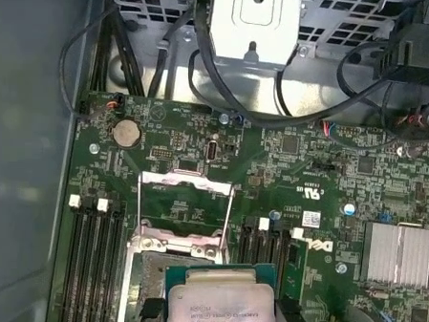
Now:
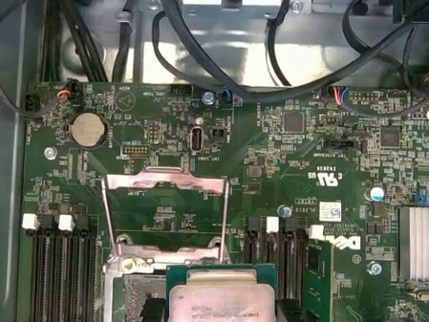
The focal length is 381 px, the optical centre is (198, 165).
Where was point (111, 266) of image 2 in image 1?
[133, 243]
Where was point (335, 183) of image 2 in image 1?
[318, 197]
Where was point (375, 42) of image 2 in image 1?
[361, 90]
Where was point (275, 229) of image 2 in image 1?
[266, 228]
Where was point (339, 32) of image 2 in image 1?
[334, 77]
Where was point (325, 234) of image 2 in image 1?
[305, 236]
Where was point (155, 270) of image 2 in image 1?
[167, 250]
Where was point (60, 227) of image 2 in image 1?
[98, 208]
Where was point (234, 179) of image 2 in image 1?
[238, 185]
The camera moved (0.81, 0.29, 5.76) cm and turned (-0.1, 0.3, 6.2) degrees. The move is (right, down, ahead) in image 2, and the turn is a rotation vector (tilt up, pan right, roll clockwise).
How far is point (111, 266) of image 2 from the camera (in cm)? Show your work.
In image 1: (133, 243)
Lens distortion: small
With the camera's turn undone = (133, 243) rotated by (0.1, -0.3, -6.2) degrees = (140, 249)
Parallax in x = 140 - 111 = 29 px
Pixels from centre = 140 - 198 = -58 px
Depth = (focal length × move right - pixels from centre × move ahead) / parallax = (381 × 0.81 - (-58) × 5.76) / 29 = (308.61 - (-334.08)) / 29 = 642.69 / 29 = 22.2 cm
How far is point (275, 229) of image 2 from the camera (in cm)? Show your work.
In image 1: (266, 228)
Lens distortion: small
With the camera's turn undone = (266, 228) rotated by (0.1, -0.3, -6.2) degrees = (270, 220)
Parallax in y = 220 - 229 = -9 px, too small to triangulate
Estimated depth ≈ 20.6 cm
